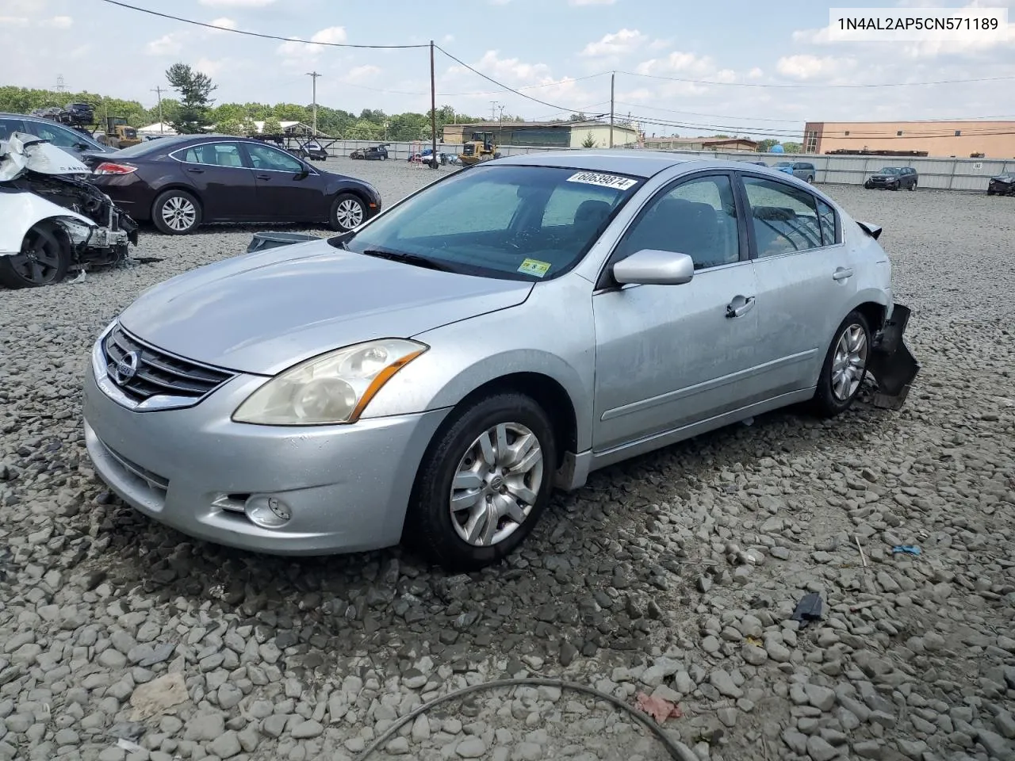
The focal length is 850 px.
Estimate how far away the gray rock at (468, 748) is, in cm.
245.3
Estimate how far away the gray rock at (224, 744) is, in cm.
241.8
